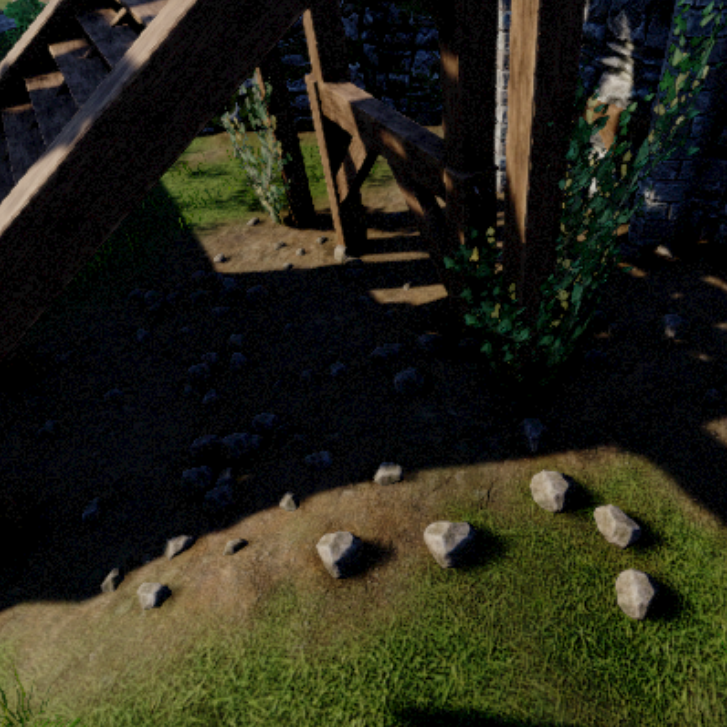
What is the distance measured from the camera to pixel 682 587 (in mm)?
3884

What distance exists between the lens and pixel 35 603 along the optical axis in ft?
14.5

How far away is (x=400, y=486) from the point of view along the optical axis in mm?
4505

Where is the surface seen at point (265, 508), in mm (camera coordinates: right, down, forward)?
(-758, 1154, 4605)

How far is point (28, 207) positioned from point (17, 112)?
2708mm

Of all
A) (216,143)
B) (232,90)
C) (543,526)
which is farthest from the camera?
(216,143)

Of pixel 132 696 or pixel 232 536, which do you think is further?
pixel 232 536

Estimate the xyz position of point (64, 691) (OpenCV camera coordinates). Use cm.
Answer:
(-183, 202, 362)

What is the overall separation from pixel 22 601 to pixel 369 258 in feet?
20.2

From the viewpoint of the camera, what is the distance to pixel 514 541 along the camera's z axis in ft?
13.6

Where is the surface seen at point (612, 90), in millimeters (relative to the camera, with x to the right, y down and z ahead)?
(3154, -3418, 7335)

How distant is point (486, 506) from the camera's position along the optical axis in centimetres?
436

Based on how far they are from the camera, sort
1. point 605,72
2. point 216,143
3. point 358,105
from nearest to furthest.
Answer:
point 358,105 → point 605,72 → point 216,143

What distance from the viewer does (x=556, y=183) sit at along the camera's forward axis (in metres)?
3.99

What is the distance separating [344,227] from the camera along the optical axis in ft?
28.8

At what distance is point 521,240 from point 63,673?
13.7 ft

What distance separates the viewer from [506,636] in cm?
361

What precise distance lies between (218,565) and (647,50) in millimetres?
7134

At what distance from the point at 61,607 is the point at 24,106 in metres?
4.63

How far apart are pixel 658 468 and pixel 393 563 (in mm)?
2301

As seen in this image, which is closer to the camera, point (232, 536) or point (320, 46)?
point (232, 536)

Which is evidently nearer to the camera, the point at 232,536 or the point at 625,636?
the point at 625,636

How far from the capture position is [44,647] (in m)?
3.95
